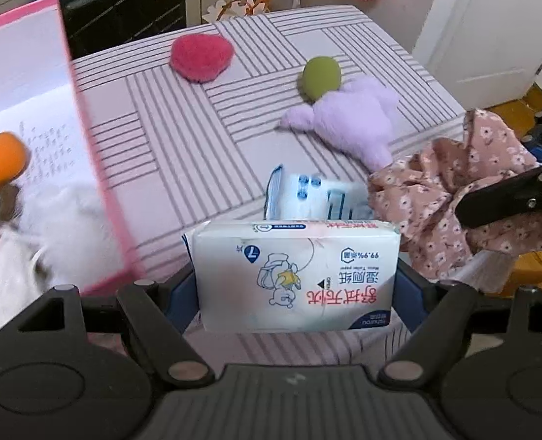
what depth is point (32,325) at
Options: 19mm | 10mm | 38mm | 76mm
76mm
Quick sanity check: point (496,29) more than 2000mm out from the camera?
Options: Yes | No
No
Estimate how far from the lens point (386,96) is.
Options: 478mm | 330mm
330mm
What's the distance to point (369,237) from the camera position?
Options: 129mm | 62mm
129mm
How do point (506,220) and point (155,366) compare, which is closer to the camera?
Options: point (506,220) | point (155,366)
point (155,366)
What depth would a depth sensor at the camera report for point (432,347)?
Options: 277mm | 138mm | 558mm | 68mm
68mm
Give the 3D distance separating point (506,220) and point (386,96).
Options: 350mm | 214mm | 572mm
214mm
